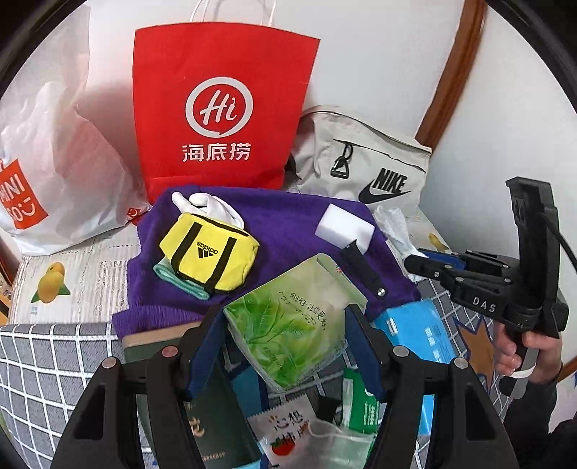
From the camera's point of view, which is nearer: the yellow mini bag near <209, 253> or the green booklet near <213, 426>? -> the green booklet
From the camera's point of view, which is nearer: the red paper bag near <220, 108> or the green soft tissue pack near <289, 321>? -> the green soft tissue pack
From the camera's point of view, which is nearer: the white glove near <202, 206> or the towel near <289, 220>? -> the white glove
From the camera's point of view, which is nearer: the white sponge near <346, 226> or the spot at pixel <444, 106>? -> the white sponge near <346, 226>
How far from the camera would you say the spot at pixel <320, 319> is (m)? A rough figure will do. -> roughly 0.12 m
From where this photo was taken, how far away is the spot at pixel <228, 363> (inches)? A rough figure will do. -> roughly 8 in
